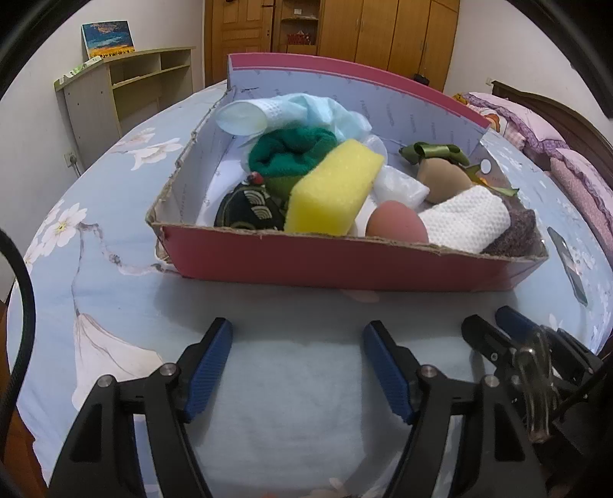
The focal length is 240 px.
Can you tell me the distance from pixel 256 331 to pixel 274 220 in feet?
0.18

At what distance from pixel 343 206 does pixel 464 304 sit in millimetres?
122

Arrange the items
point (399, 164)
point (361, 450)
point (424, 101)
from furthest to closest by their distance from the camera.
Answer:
1. point (399, 164)
2. point (424, 101)
3. point (361, 450)

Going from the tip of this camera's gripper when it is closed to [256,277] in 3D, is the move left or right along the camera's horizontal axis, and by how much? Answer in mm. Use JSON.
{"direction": "left", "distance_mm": 20}

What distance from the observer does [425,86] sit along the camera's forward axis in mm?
150

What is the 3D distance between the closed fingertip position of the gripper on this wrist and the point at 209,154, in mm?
135

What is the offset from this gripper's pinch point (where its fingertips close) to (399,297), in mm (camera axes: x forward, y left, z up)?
(2, -63, 13)

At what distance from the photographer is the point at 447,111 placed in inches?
6.50

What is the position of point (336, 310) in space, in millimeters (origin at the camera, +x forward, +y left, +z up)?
(124, -21, -26)

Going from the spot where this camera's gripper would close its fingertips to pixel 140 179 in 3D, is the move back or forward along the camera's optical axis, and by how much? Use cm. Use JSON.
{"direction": "forward", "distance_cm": 3.5}

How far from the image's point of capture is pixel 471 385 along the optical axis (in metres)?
0.06

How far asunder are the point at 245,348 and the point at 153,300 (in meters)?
0.06

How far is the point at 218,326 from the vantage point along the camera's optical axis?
0.328 ft

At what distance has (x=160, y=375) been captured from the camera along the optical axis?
0.219 feet

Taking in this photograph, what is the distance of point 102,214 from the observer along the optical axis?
0.14 metres

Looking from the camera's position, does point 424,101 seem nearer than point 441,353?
No

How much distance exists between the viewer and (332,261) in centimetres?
10.4

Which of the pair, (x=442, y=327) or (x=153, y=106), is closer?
(x=442, y=327)

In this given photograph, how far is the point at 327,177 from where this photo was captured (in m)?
0.09

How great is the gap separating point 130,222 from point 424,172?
232 mm

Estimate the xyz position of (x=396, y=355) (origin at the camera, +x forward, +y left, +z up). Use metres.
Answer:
(0.084, -0.040, -0.038)

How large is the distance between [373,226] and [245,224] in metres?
0.07

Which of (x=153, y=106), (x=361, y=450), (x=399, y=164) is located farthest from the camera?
(x=153, y=106)

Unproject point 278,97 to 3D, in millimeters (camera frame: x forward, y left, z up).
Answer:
(110, 10, 93)

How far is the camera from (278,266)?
0.360 feet

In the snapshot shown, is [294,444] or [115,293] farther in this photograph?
[115,293]

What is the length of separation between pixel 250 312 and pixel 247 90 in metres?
0.19
